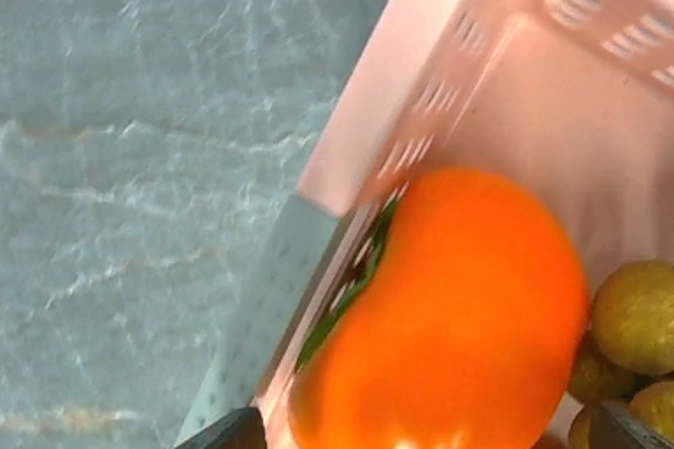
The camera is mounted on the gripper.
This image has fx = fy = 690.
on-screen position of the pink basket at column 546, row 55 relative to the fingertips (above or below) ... above
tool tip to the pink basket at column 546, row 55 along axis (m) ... 0.10
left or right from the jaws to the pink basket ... right
